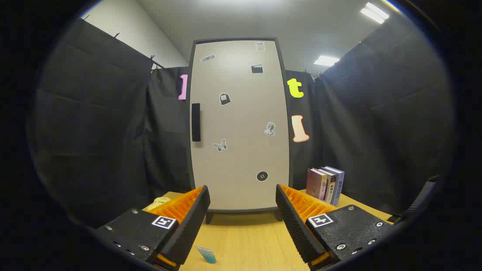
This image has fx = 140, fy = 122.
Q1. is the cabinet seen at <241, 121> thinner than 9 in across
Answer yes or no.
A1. No.

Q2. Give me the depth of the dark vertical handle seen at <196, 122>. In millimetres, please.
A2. About 458 mm.

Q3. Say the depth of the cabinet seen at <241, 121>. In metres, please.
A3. About 0.475 m.

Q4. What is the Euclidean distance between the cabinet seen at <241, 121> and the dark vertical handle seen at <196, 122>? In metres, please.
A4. About 0.151 m.

